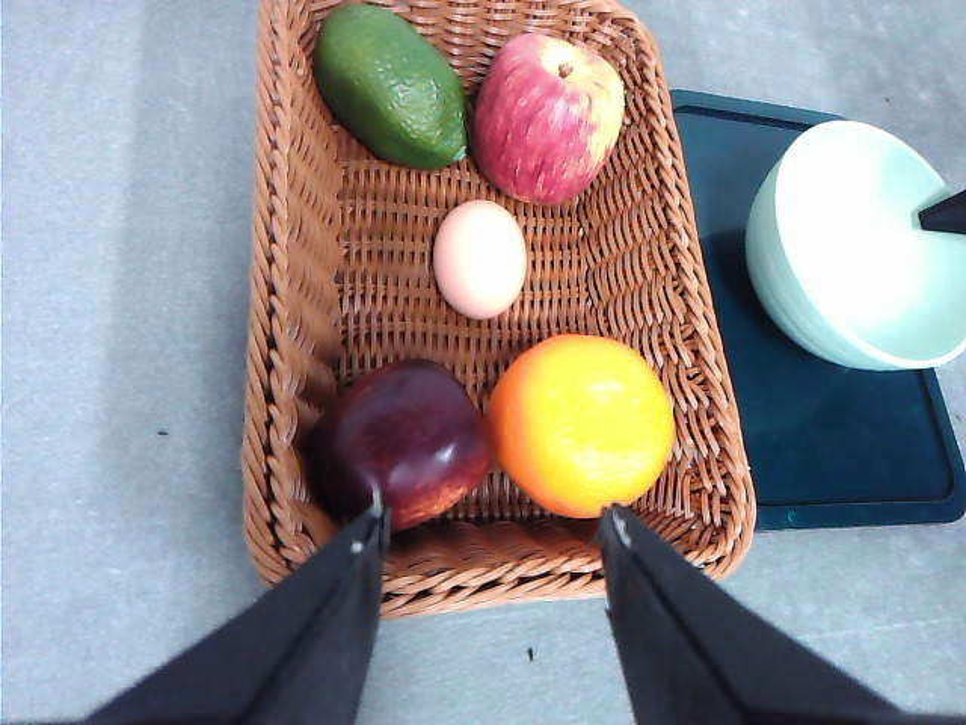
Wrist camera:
Need the farther of the green avocado and the dark purple-red fruit seen at (403, 437) from the camera. Return JSON.
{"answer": "green avocado"}

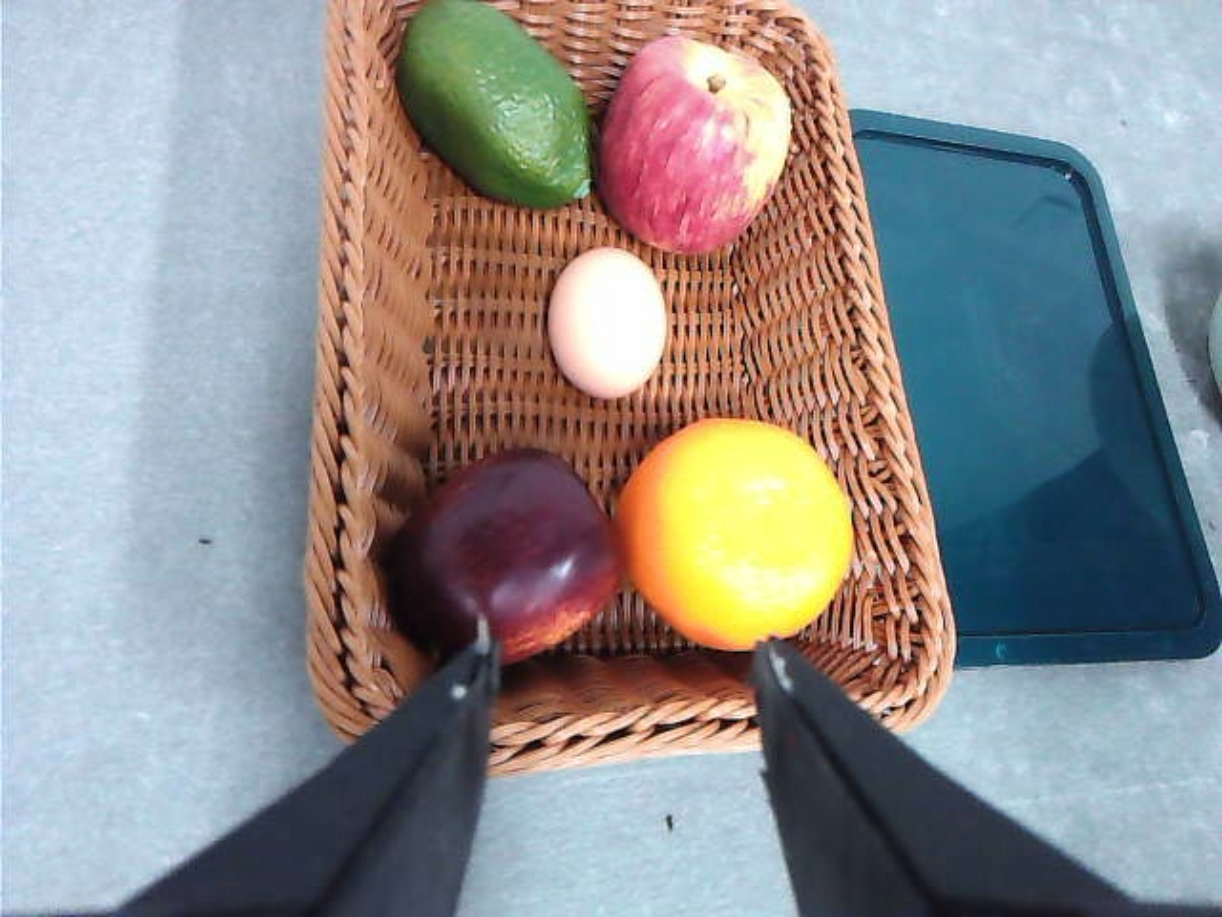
Need the farther of the bright orange round fruit seen at (732, 516) and the green avocado from the camera. Return JSON.
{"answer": "green avocado"}

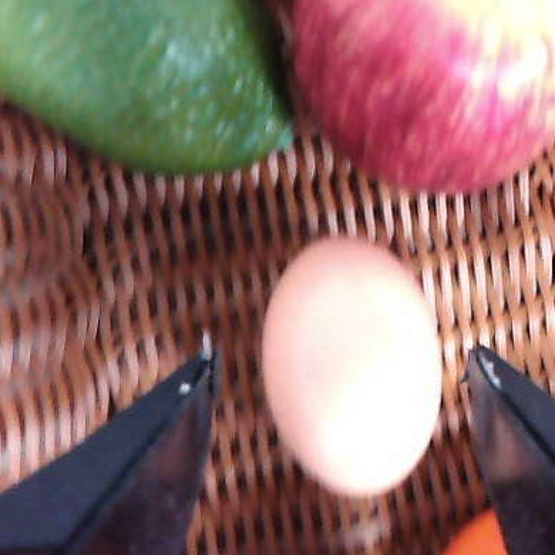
Need the farther of the red-yellow apple and the small smooth brownish-orange egg seen at (352, 366) from the camera. Return JSON.
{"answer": "small smooth brownish-orange egg"}

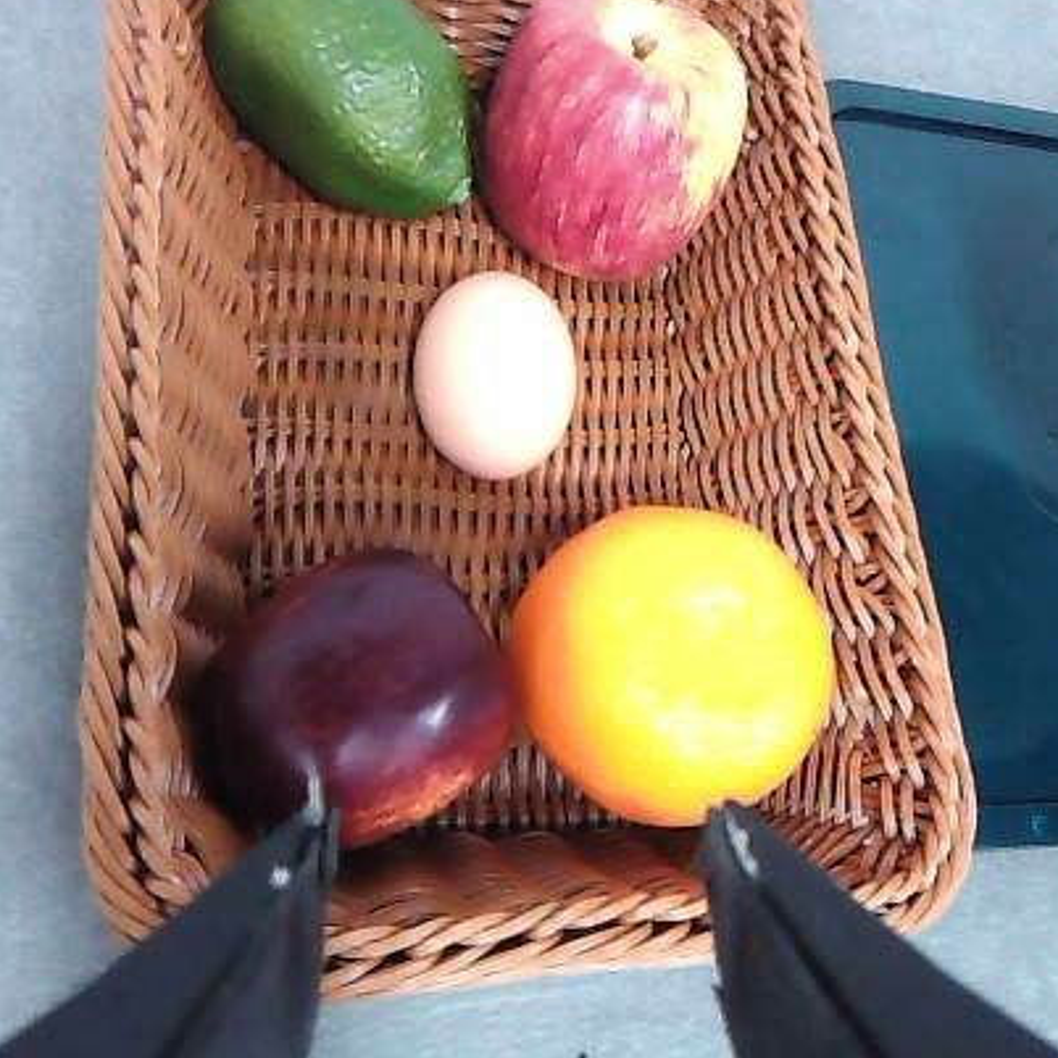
Need the farther of the red-yellow apple seen at (614, 127) and the dark purple-red fruit seen at (361, 680) from the camera. Return JSON.
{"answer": "red-yellow apple"}

